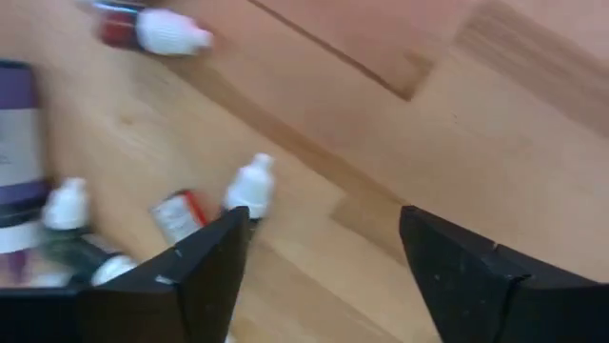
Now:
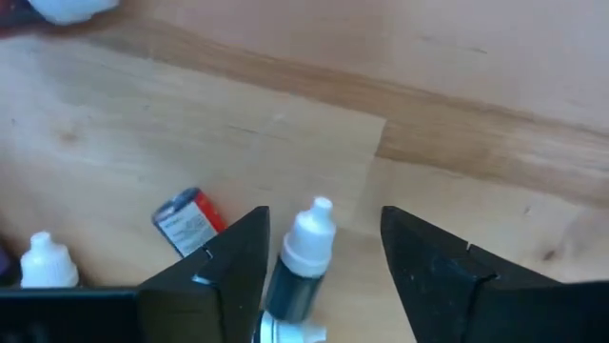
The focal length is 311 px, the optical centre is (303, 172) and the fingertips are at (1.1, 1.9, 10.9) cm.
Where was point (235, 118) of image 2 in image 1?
[241, 151]
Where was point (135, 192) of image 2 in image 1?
[152, 176]
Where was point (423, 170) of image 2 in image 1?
[361, 240]
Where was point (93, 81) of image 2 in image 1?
[158, 91]
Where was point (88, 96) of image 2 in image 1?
[150, 99]
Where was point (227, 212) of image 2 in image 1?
[211, 210]
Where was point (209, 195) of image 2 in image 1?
[200, 196]
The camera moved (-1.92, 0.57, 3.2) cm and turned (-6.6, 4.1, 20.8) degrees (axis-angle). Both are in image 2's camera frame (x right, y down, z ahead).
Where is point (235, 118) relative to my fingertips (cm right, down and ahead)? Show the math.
In image 1: (241, 151)
Lens distortion: small
Without the rotation = (241, 151) rotated by (6.6, -4.1, -20.8) degrees = (207, 143)
Disparity in x = 207 − 235 = -28 px
Pixels from centre = 207 − 303 = -96 px
Depth = (focal length × move right − pixels from centre × move ahead) ÷ disparity = (311 × (-1.92) − (-96) × 3.2) ÷ (-28) = (-597.12 − (-307.2)) ÷ (-28) = -289.92 ÷ (-28) = 10.4 cm
Right of the camera = (x − centre x) × depth ÷ focal length = (235 − 303) × 10.4 ÷ 311 = -2.3 cm
Down from the camera = (y − centre y) × depth ÷ focal length = (118 − 172) × 10.4 ÷ 311 = -1.8 cm
Offset = (right, down, depth) − fingertips = (-2.3, -1.8, 10.4) − (1.1, 1.9, 10.9) = (-3.4, -3.7, -0.5) cm
Between the fingers? no
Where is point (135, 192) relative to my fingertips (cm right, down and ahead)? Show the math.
In image 1: (152, 176)
Lens distortion: small
Without the rotation = (152, 176) rotated by (6.6, -4.1, -20.8) degrees = (130, 200)
Disparity in y = 200 − 192 = 8 px, too small to triangulate
Depth ≈ 11.9 cm
Right of the camera = (x − centre x) × depth ÷ focal length = (135 − 303) × 11.9 ÷ 311 = -6.4 cm
Down from the camera = (y − centre y) × depth ÷ focal length = (192 − 172) × 11.9 ÷ 311 = 0.8 cm
Offset = (right, down, depth) − fingertips = (-6.4, 0.8, 11.9) − (1.1, 1.9, 10.9) = (-7.5, -1.1, 1.0) cm
Between the fingers? no
